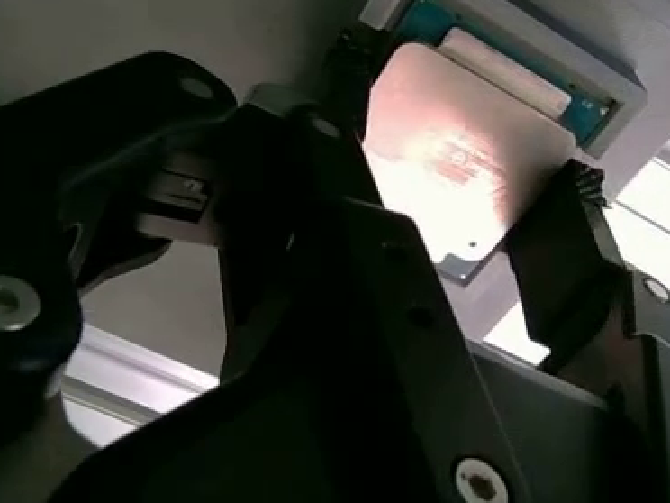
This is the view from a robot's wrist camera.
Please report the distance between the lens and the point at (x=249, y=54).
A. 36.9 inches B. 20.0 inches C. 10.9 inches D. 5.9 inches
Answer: D
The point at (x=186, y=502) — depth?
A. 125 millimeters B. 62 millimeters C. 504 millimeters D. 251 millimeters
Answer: B
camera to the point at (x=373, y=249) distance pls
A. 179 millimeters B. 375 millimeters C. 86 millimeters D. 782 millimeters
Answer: C
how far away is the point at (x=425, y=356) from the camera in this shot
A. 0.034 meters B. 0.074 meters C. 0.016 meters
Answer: B
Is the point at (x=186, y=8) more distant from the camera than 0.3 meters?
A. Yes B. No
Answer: B
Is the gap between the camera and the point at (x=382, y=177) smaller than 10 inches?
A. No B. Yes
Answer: B
